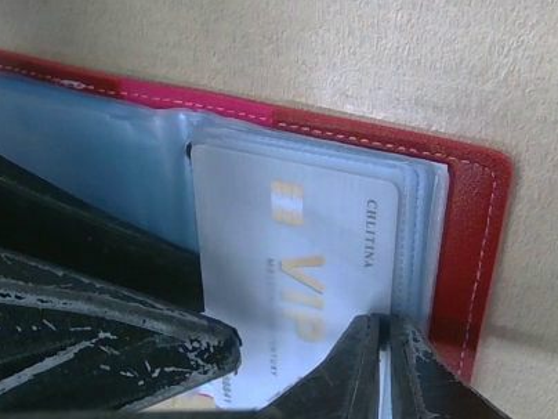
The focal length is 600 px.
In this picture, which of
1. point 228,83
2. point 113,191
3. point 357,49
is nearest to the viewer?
point 357,49

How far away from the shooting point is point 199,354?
0.15 m

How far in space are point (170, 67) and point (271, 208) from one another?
44mm

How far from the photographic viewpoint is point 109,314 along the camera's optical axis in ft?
0.44

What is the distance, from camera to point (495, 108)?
123mm

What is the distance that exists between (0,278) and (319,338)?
76mm

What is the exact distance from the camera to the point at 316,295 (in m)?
0.16

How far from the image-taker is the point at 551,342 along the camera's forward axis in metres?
0.14

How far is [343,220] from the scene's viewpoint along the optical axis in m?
0.14

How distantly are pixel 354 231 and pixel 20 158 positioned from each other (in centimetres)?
10.2

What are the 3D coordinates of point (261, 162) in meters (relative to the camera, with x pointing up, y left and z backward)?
(0.011, 0.004, -0.149)

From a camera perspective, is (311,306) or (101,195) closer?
(311,306)

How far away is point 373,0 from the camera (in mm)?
127

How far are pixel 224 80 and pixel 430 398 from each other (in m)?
0.10

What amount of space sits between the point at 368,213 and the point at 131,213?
0.07m

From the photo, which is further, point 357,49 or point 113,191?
point 113,191

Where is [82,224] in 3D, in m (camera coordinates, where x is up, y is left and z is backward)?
(-0.004, 0.047, -0.159)

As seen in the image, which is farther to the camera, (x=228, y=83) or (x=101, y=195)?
(x=101, y=195)

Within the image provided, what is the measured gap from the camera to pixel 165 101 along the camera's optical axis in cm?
16.3

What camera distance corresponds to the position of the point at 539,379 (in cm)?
14.4

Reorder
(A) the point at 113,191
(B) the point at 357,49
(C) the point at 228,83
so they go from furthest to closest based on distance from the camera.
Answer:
(A) the point at 113,191 → (C) the point at 228,83 → (B) the point at 357,49

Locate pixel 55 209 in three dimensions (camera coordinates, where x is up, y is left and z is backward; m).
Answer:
(0.000, 0.052, -0.155)

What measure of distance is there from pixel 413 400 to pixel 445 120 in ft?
0.22
